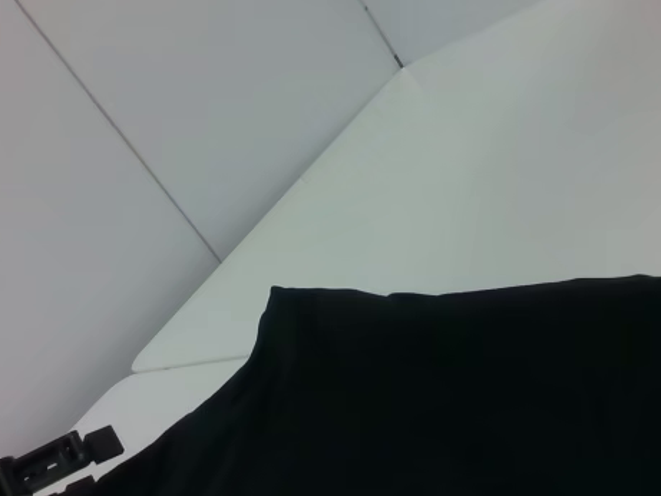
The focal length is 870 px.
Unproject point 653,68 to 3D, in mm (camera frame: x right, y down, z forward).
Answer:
(240, -134, 659)

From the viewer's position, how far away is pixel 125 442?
0.69m

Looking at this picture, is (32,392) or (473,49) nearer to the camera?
(32,392)

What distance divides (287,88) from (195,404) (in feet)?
1.65

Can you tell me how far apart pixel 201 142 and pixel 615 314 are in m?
0.64

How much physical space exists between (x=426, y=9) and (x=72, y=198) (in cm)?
49.8

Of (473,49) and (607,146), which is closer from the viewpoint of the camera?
(607,146)

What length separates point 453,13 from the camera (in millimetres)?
1068

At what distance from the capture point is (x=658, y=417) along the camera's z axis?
1.155ft

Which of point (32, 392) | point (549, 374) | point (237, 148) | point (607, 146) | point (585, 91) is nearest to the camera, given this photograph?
point (549, 374)

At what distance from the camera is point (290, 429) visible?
20.77 inches

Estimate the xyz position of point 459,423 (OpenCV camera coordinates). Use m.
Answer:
(0.064, 0.087, 0.430)

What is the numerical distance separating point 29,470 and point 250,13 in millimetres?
649

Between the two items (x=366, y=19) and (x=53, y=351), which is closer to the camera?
(x=53, y=351)

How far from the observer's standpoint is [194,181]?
3.172 feet

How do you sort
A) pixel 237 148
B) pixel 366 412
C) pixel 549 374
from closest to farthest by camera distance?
pixel 549 374 < pixel 366 412 < pixel 237 148

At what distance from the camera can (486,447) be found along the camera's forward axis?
40.1 centimetres

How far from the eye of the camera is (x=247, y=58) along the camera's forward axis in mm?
1024

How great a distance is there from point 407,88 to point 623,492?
2.612 ft

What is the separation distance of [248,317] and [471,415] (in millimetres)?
350

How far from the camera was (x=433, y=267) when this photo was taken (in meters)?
0.61

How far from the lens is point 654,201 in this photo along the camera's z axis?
0.50m

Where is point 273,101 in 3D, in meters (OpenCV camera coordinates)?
(-0.069, -0.176, 1.041)
